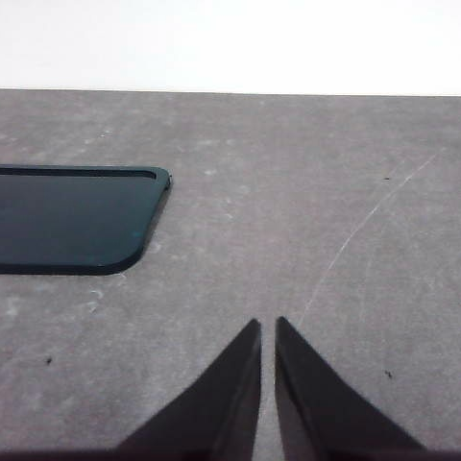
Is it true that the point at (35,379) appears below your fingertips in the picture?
Yes.
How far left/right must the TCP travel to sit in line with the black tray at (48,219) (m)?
Centering the tool tip on the black tray at (48,219) calls for a sideways translation of 0.18m left.
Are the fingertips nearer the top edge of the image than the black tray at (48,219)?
No.
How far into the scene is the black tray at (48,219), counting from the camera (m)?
Relative to the camera, the black tray at (48,219) sits at a depth of 0.37m.
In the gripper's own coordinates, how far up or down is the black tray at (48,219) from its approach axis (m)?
In the end effector's frame, the vertical correction needed to align with the black tray at (48,219) is 0.05m down.
